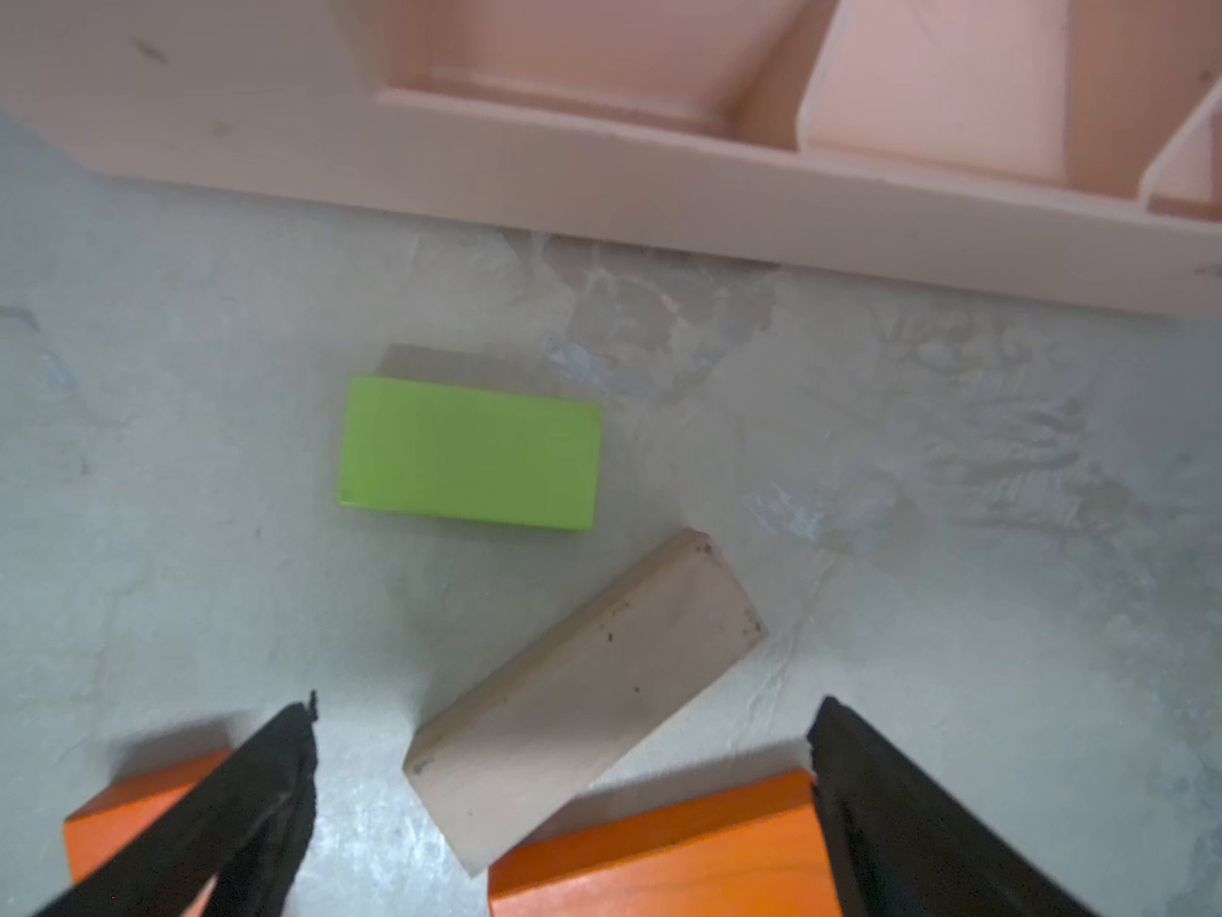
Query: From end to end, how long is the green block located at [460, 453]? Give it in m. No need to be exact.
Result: 0.06 m
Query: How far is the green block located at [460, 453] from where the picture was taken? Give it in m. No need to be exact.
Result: 0.12 m
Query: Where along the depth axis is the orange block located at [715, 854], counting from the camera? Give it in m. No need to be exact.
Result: 0.13 m
